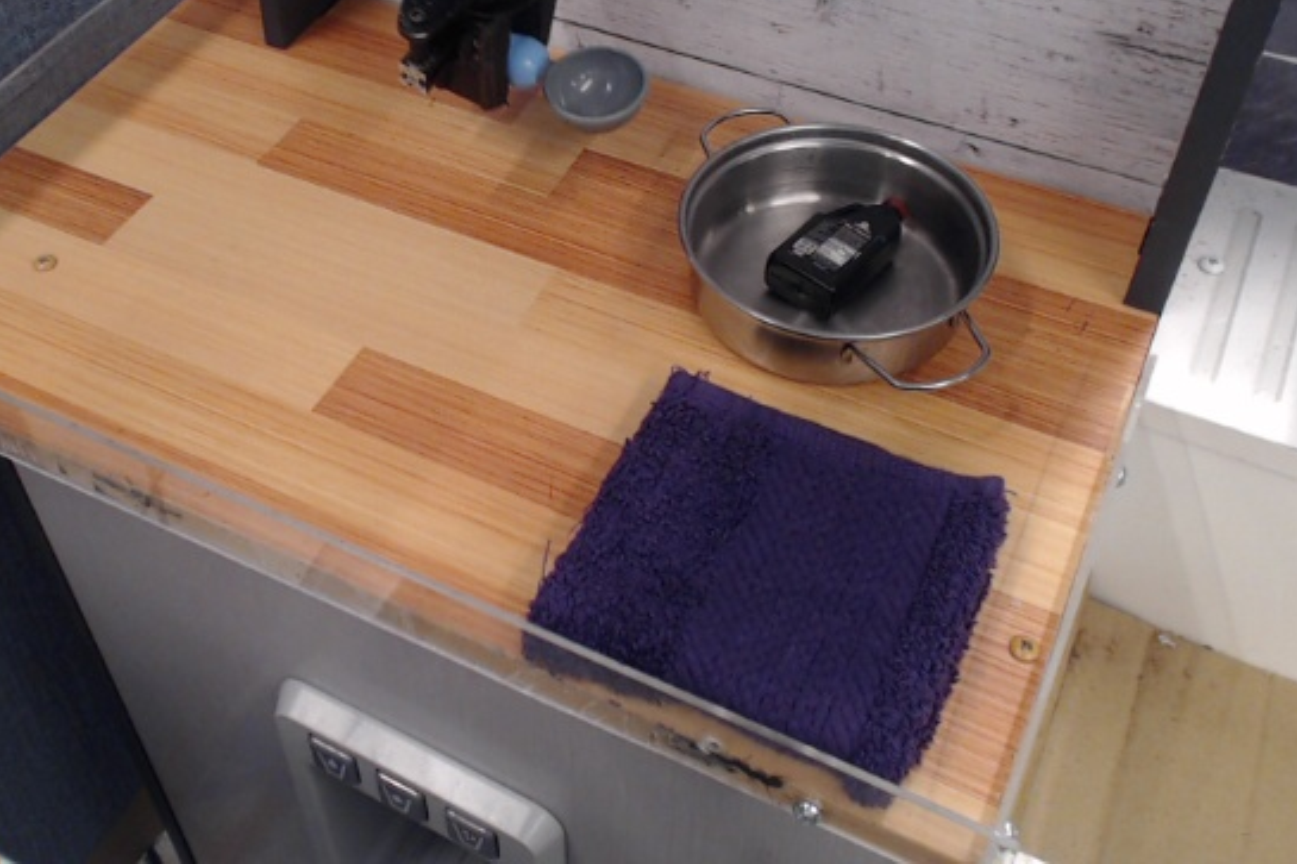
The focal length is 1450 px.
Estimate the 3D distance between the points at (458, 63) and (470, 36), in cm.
3.1
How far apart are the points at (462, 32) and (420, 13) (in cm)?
2.6
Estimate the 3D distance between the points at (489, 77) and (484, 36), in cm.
2.2
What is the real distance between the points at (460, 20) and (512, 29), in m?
0.062
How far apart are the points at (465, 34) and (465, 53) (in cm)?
0.9
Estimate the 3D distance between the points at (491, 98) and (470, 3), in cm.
4.5
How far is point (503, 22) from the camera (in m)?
0.483
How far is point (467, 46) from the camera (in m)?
0.483
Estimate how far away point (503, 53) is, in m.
0.496
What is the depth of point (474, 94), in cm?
51.7
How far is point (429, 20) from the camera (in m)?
0.454
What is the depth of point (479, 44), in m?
0.479
